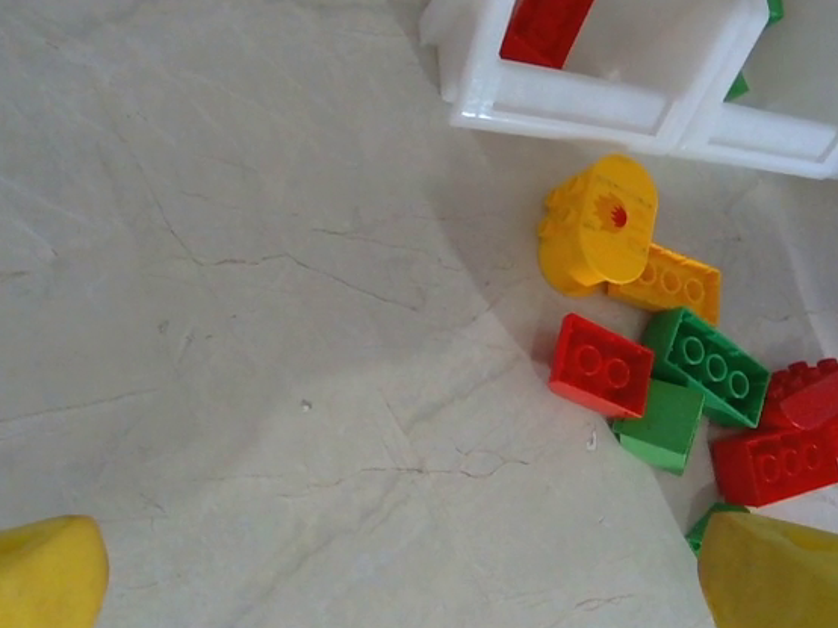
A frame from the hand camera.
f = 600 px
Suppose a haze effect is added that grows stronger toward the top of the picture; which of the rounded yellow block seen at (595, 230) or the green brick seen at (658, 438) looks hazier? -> the rounded yellow block
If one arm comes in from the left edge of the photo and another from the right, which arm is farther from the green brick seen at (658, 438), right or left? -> left
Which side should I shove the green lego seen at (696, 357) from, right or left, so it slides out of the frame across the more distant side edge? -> right
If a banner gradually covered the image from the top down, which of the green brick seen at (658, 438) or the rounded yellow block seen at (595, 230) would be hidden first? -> the rounded yellow block
